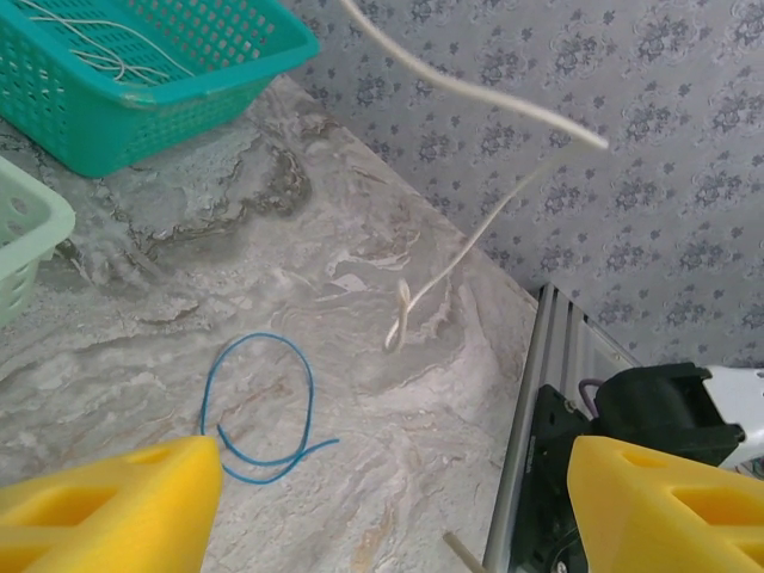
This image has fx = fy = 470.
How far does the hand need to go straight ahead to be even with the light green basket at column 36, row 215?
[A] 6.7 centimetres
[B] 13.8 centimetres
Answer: [B] 13.8 centimetres
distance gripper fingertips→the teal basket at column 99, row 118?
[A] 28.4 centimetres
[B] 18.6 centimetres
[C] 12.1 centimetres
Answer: [A] 28.4 centimetres
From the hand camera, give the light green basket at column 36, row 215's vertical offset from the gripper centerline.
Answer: up: 0.9 centimetres
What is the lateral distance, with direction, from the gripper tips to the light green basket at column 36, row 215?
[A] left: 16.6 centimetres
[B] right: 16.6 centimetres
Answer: [A] left: 16.6 centimetres
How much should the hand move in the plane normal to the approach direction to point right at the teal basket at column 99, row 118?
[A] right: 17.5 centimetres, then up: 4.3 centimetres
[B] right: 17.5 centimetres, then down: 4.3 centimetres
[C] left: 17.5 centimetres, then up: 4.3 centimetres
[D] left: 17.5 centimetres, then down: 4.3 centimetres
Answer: [C] left: 17.5 centimetres, then up: 4.3 centimetres
